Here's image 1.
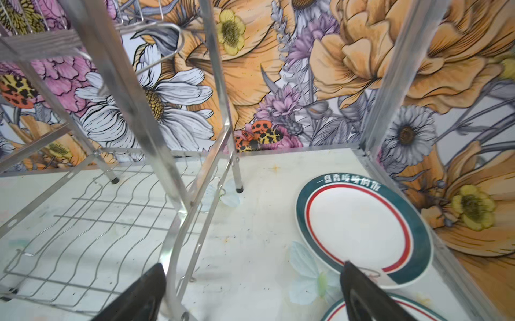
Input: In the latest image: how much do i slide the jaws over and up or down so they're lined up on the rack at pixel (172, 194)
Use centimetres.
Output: Left 6.8 cm / up 0.1 cm.
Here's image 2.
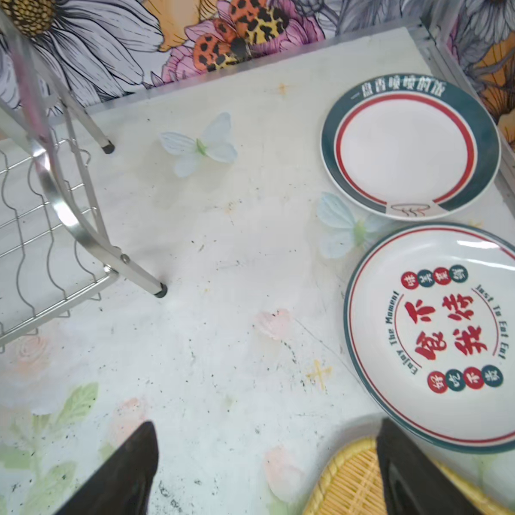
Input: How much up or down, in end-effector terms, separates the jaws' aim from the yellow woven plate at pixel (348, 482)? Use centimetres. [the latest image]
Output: Down 17.1 cm.
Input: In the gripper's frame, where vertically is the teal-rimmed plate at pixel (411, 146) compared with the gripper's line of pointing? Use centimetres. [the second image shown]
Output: Up 5.4 cm.
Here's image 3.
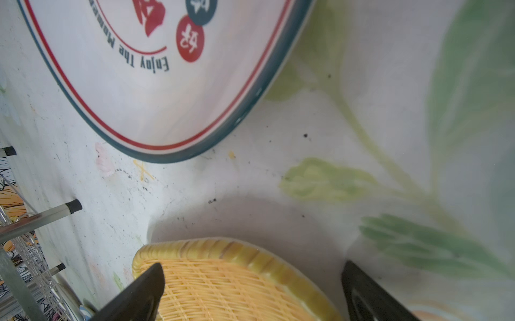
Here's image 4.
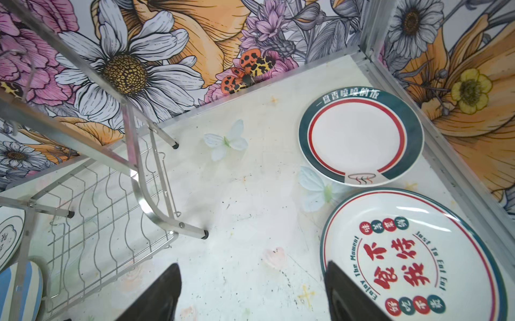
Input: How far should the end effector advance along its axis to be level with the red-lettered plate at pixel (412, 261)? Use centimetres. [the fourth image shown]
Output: 11.4 cm.
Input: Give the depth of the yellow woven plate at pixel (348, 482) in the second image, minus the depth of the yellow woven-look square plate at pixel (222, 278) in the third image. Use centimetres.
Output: 13.3 cm.
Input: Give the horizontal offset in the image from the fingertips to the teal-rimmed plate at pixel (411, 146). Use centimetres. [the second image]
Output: Right 18.0 cm.
